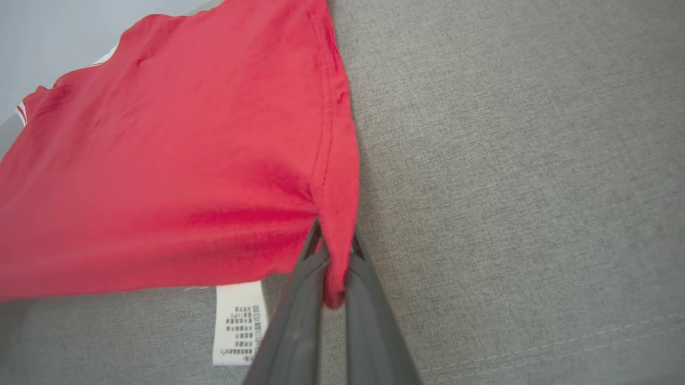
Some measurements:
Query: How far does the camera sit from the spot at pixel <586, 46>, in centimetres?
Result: About 14.3 centimetres.
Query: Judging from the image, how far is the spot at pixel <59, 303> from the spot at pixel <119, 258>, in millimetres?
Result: They're about 81 millimetres apart.
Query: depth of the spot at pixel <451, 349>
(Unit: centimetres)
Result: I'd say 11.5 centimetres.
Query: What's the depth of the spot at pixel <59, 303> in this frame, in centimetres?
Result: 17.6 centimetres or so.
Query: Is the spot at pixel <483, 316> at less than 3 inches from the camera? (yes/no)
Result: no
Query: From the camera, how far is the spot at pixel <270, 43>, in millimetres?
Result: I'd estimate 198 millimetres.
